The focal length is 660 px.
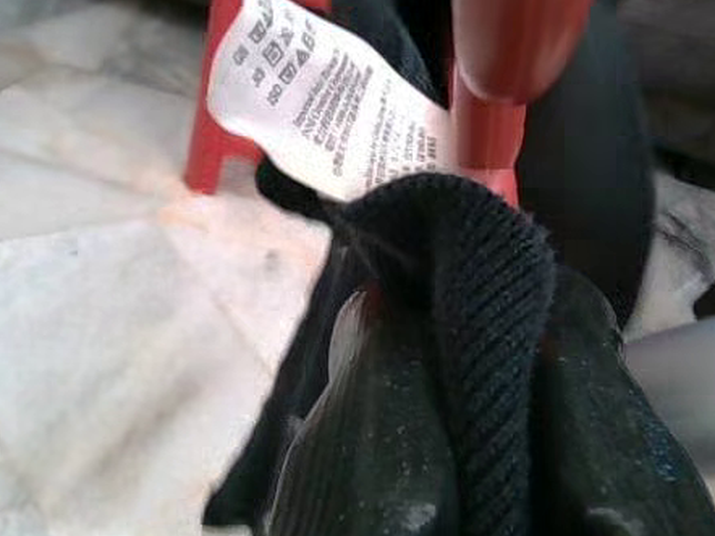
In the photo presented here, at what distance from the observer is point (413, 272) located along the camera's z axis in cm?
7.4

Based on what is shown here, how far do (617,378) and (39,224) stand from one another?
1.034 meters

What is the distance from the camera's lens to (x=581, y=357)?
0.062m

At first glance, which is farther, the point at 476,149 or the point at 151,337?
the point at 151,337

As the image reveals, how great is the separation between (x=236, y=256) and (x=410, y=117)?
0.933 metres

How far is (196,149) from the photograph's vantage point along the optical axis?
101.6cm

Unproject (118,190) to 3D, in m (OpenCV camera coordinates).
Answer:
(-0.363, -0.119, 1.040)

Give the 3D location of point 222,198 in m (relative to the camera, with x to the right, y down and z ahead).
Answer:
(-0.215, -0.112, 1.078)

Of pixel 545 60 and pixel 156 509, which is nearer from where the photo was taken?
pixel 545 60

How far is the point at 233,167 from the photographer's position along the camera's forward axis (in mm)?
1122

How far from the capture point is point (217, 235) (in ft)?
3.386

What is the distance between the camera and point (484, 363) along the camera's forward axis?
0.191 feet

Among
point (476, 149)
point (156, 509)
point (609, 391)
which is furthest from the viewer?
point (156, 509)

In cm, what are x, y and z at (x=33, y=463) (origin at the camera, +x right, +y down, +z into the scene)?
(-37.2, 22.6, 79.0)

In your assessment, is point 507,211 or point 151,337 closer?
point 507,211

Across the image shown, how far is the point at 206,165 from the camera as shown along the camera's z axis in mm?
1039

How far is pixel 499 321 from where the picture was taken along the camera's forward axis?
2.34 inches

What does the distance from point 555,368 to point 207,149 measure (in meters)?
1.000

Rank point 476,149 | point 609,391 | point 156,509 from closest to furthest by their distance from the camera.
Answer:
point 609,391, point 476,149, point 156,509

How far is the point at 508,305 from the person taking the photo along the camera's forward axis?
0.197 ft

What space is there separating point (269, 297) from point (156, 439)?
0.257 metres

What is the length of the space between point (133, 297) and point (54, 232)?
0.514ft
